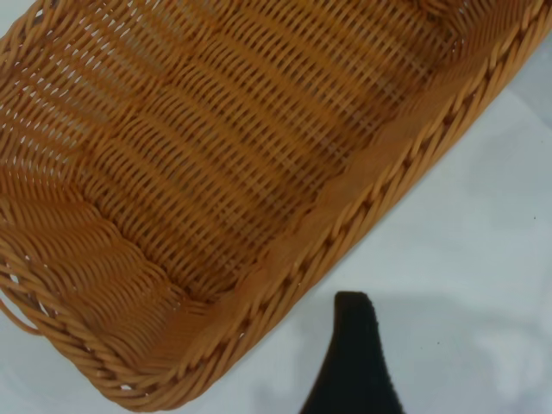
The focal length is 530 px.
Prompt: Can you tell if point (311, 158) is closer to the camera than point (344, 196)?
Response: No.

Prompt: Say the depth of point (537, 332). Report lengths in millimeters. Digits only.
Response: 298

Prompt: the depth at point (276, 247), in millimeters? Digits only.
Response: 296

